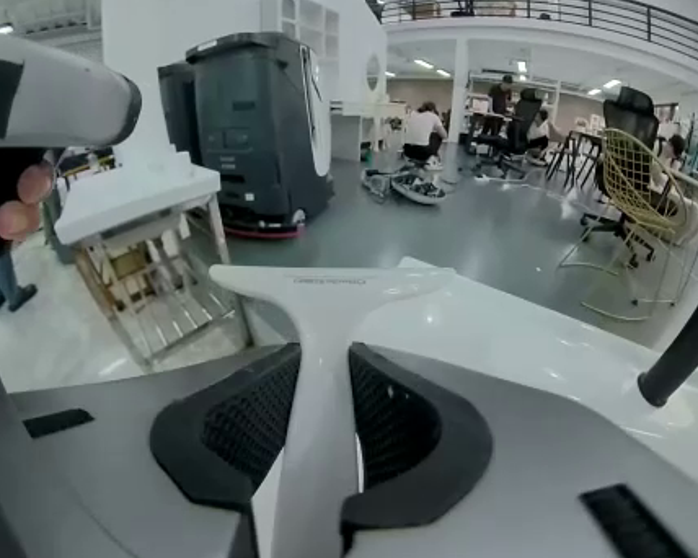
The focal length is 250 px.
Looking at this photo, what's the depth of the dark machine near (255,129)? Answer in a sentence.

It's roughly 91.6 centimeters from the lens.

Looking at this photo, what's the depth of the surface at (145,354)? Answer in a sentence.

It's roughly 69.4 centimeters from the lens.

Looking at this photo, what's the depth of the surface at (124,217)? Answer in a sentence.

It's roughly 46.2 centimeters from the lens.

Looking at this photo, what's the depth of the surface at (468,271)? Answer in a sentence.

It's roughly 112.7 centimeters from the lens.

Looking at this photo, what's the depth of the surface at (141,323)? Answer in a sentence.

It's roughly 106.2 centimeters from the lens.

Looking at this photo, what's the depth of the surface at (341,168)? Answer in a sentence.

It's roughly 242.8 centimeters from the lens.

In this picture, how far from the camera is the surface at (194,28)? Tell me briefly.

Roughly 102.9 centimeters.

